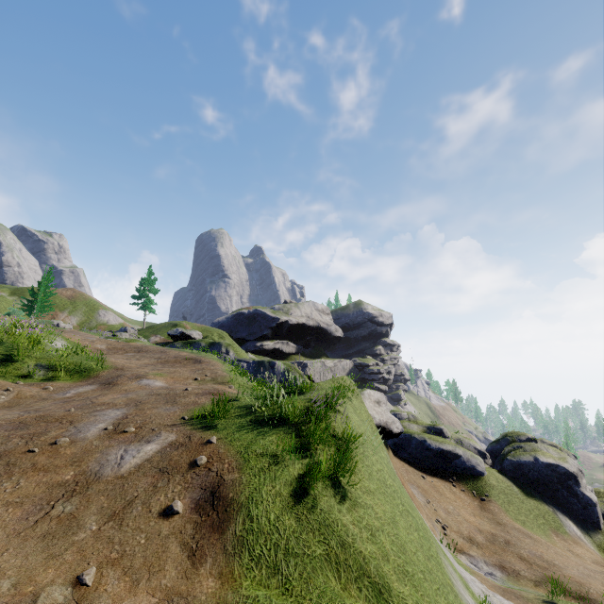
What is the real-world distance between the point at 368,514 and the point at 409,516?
2784 mm

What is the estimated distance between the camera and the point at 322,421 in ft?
28.0

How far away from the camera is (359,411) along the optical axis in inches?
503

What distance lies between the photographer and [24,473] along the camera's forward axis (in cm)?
578

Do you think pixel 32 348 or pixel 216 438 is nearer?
pixel 216 438

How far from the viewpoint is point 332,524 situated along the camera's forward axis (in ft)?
18.6

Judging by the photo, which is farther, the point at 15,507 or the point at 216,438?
the point at 216,438

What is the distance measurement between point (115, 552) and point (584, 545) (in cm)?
2736

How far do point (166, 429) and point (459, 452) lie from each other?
2158 cm

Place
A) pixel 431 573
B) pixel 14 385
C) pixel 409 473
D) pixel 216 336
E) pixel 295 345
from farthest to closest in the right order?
1. pixel 295 345
2. pixel 216 336
3. pixel 409 473
4. pixel 14 385
5. pixel 431 573

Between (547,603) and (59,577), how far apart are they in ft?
46.4

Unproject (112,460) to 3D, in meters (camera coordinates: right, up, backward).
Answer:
(-4.04, -3.37, -6.44)

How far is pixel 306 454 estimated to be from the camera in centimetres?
706

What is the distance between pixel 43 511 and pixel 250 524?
3364 mm

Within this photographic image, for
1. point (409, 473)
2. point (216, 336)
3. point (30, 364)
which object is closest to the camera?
point (30, 364)

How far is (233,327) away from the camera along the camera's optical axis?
5766 centimetres

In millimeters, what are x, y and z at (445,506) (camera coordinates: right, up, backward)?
(8444, -11988, -17719)

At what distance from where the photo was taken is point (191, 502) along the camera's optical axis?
5457 millimetres

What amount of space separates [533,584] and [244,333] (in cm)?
4811

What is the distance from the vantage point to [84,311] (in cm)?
5769

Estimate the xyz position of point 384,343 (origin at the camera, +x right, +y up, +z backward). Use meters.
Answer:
(20.46, -10.40, -74.81)

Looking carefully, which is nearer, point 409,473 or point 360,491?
point 360,491

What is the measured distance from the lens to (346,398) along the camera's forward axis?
1242 cm
